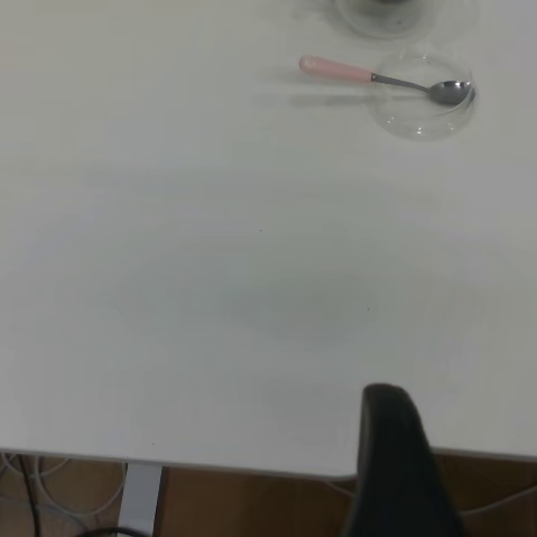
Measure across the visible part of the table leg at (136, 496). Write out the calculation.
Actual size ≈ 5.5 cm
Endpoints: (124, 495), (156, 500)
Size in pixels = √((156 - 124)² + (500 - 495)²) = 32 px
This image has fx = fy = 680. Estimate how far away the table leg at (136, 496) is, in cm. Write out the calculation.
Distance = focal length × actual size / size in pixels = 680 × 5.5 / 32 = 116.9 cm
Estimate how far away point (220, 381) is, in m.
0.46
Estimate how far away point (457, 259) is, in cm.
50.2
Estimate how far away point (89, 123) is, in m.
0.56
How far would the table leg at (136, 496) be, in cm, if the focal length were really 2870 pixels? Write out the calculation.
Distance = focal length × actual size / size in pixels = 2870 × 5.5 / 32 = 493.3 cm
